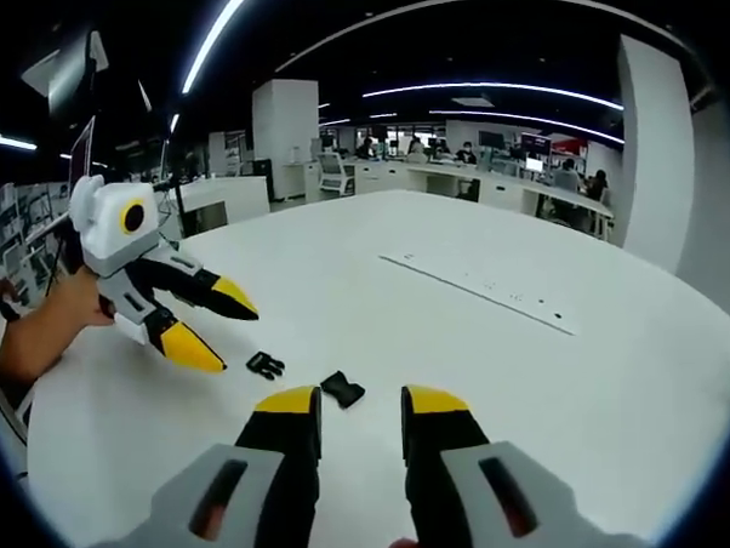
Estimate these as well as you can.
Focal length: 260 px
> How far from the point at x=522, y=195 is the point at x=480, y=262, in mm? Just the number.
1860
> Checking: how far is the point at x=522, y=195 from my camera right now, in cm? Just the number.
174.0
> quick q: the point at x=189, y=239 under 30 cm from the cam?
Nope
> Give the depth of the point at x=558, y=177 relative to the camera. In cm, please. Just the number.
283.4
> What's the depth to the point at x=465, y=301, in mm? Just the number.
279
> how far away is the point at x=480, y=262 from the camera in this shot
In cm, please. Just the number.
37.4
